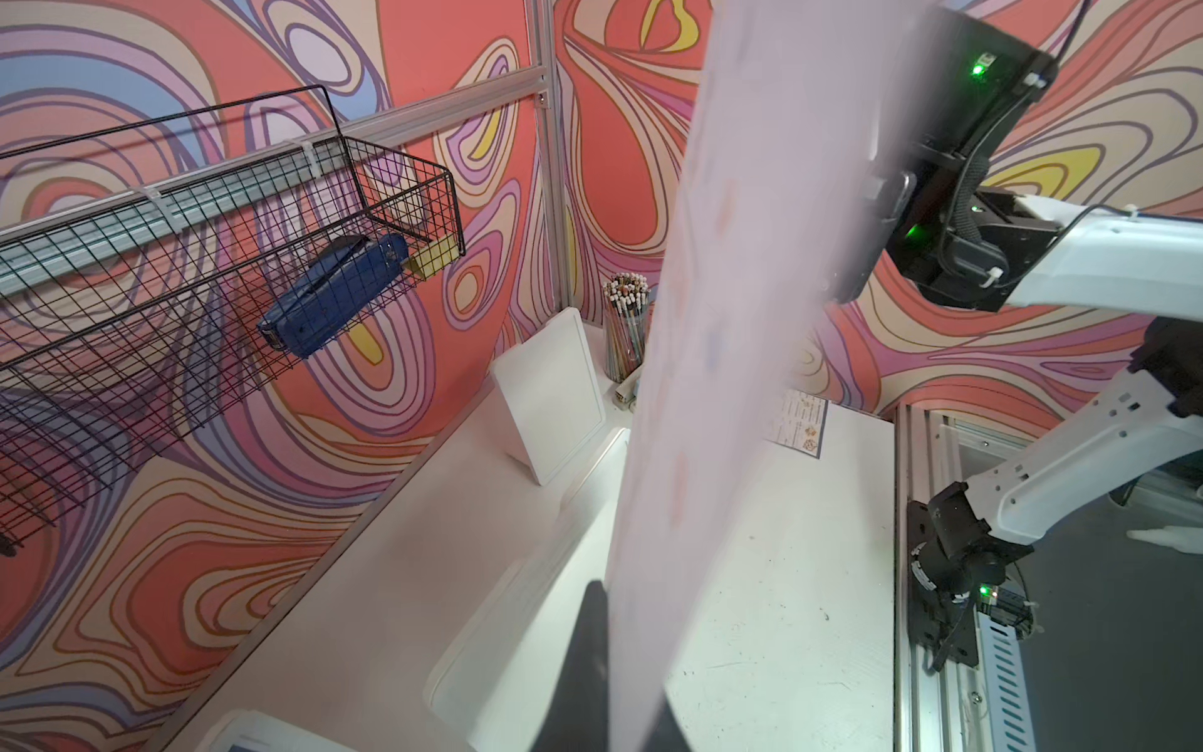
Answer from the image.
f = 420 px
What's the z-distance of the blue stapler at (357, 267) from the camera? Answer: 14.9 inches
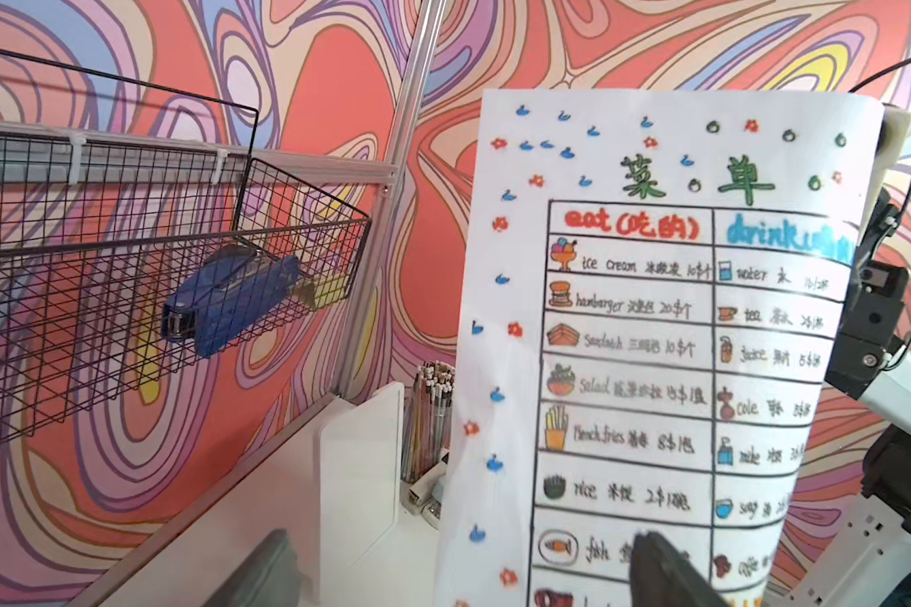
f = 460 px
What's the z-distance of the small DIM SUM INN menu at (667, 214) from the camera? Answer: 7.5 inches
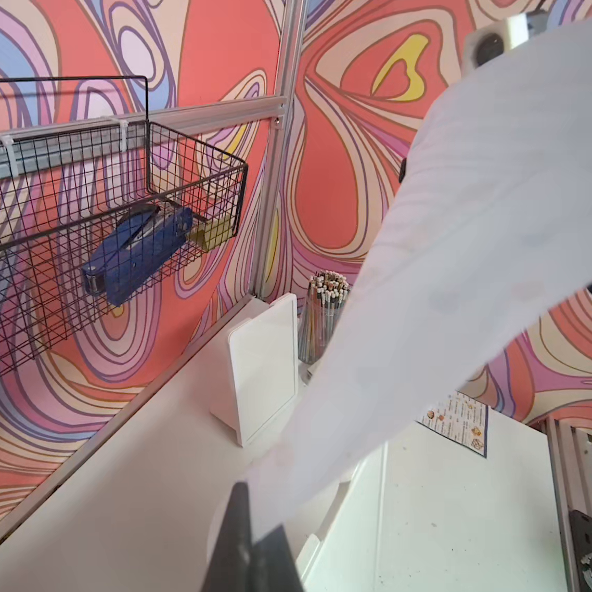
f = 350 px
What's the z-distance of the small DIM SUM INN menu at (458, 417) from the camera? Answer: 28.4 inches
